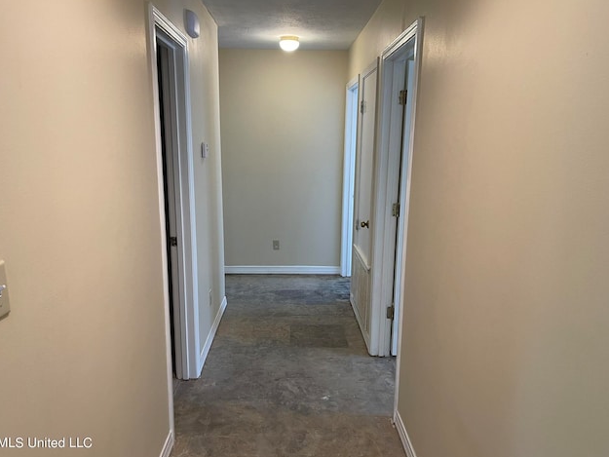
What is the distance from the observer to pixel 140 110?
167 cm

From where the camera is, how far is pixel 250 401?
2.54 meters

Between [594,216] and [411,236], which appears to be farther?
[411,236]

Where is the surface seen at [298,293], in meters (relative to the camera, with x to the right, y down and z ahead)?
(-0.06, 0.67, 4.37)

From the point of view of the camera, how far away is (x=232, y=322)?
3.66m

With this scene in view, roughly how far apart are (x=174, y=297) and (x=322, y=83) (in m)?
2.95

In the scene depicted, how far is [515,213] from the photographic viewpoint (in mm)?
1093

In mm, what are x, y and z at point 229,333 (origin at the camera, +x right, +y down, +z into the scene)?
(-604, 847, 3442)

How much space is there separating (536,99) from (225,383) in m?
2.40

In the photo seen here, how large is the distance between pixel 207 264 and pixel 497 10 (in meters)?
2.40

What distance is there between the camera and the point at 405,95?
8.89 ft

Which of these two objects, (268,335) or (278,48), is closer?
(268,335)

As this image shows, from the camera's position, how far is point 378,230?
2.86 m

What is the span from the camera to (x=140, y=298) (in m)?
1.70

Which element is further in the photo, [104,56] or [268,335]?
[268,335]

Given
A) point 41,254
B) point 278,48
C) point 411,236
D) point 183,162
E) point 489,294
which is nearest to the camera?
point 41,254

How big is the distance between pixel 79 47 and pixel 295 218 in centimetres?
374

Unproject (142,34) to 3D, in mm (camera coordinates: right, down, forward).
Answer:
(-638, -765, 1694)

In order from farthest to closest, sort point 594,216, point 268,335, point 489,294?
point 268,335, point 489,294, point 594,216

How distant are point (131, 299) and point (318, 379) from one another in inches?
62.3

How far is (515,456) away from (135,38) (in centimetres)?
183

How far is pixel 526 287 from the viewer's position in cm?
104

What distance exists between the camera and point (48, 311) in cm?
105
